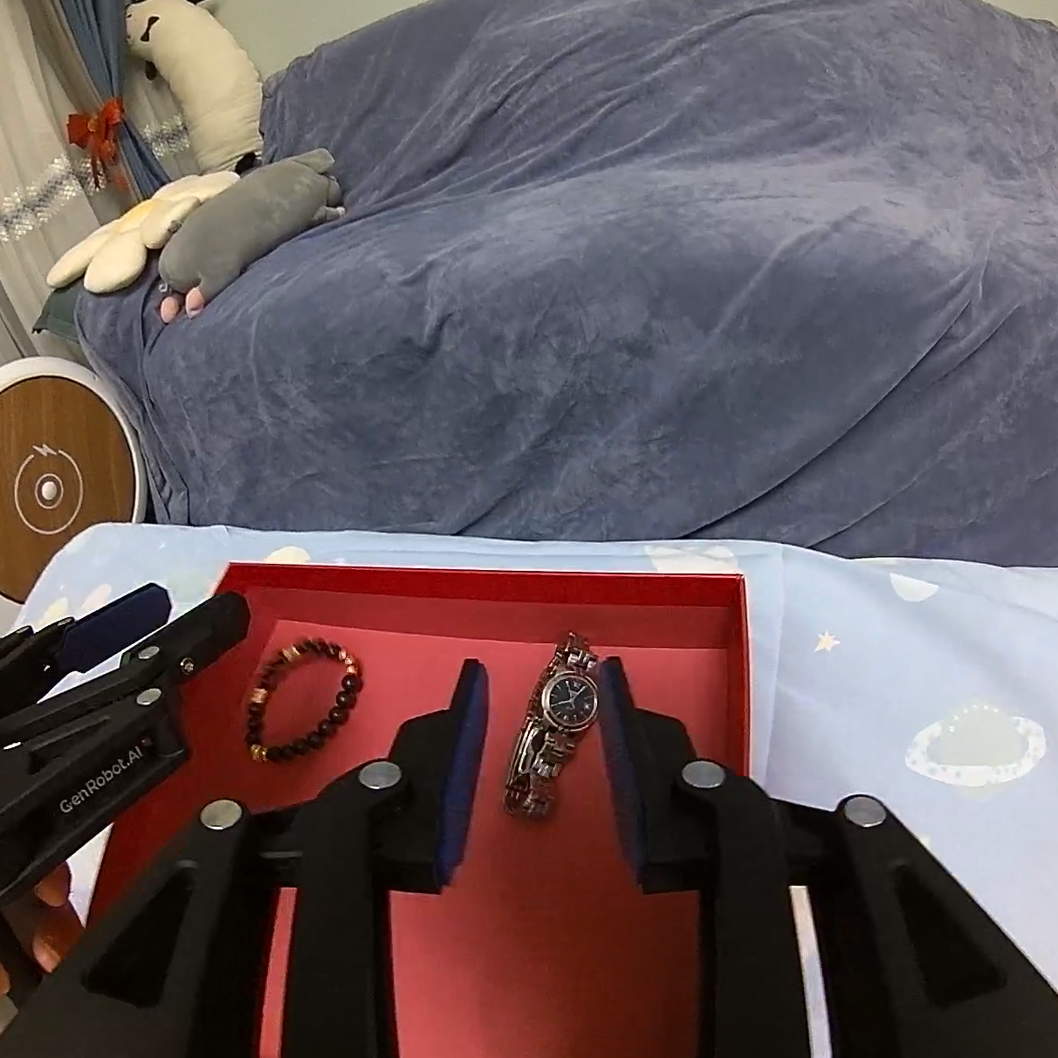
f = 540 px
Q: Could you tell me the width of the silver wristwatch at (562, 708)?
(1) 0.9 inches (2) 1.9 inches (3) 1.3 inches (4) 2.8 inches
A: 1
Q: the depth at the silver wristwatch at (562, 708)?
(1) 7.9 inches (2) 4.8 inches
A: 1
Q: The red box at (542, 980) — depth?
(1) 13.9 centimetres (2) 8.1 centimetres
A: 1
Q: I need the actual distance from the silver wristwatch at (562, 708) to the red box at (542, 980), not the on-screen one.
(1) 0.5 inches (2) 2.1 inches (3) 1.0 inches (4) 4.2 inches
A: 4
